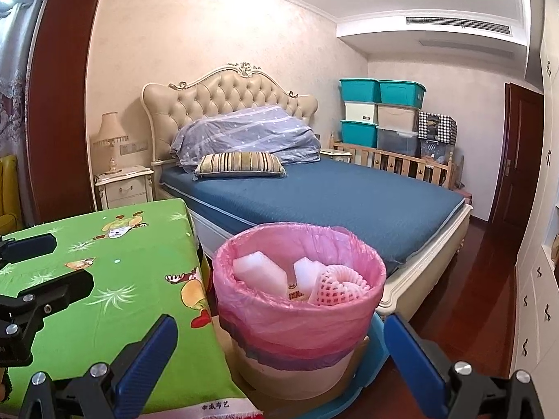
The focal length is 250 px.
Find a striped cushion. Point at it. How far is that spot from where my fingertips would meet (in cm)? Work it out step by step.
Where the fingertips would meet: pixel (283, 315), depth ~ 12.9 cm
Striped cushion: pixel (240, 164), depth ~ 141.5 cm
Forward = object depth - fingertip depth = 141.5 - 12.9 = 128.6 cm
Right of the fingertips ~ -23.9 cm
Down from the fingertips ~ -52.2 cm
Distance = sqrt(forward**2 + right**2 + down**2) = sqrt(128.6**2 + (-23.9)**2 + (-52.2)**2) = 140.8 cm
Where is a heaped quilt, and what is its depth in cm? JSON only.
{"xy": [245, 135], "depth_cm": 180.0}
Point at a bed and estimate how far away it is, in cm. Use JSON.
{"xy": [322, 198], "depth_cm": 111.2}
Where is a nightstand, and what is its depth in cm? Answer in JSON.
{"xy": [124, 188], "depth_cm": 154.3}
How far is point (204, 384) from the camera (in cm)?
18.7
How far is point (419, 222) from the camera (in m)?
0.927
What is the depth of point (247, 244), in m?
0.392
